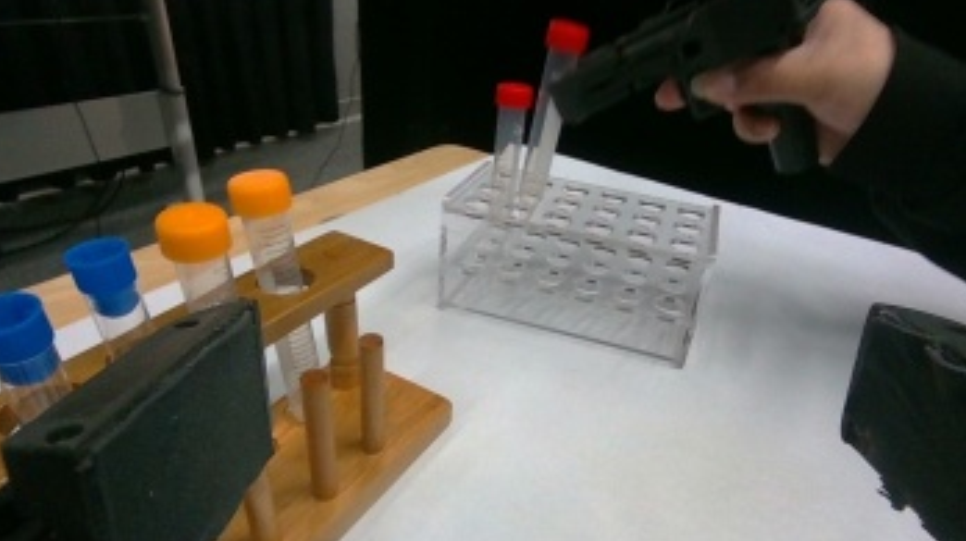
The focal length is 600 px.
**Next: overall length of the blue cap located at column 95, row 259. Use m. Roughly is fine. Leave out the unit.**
0.02

